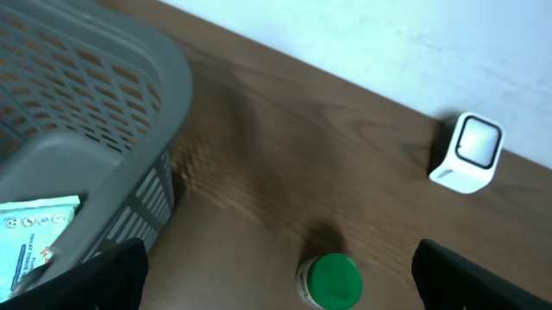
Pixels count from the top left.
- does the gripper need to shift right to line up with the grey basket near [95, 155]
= no
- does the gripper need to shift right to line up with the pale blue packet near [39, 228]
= no
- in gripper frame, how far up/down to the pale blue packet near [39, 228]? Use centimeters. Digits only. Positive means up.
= -15.6
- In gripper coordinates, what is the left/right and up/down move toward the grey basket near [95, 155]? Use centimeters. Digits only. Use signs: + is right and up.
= (-26.5, -10.6)
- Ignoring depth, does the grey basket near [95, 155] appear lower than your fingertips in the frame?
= no
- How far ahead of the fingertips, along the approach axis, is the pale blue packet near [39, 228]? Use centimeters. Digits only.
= 19.1
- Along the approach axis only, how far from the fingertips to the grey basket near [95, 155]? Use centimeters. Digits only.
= 29.1
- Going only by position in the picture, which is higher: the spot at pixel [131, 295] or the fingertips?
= the fingertips
